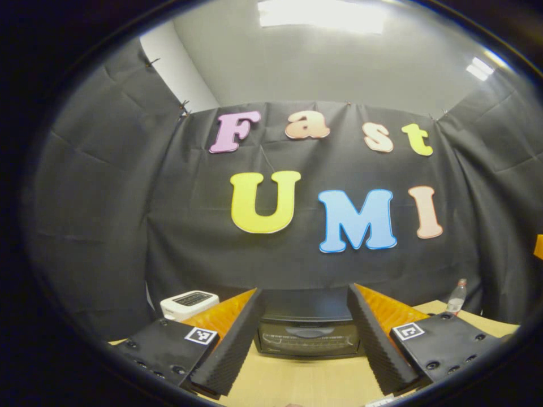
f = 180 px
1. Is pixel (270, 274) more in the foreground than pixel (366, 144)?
yes
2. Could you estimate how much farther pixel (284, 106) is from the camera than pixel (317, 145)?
0.168 m
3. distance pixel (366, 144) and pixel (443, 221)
0.667 m
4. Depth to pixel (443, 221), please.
0.634 m
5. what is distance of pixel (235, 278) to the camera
0.767 m
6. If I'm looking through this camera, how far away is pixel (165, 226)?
0.851 m
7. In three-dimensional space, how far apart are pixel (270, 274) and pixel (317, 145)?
0.784 m
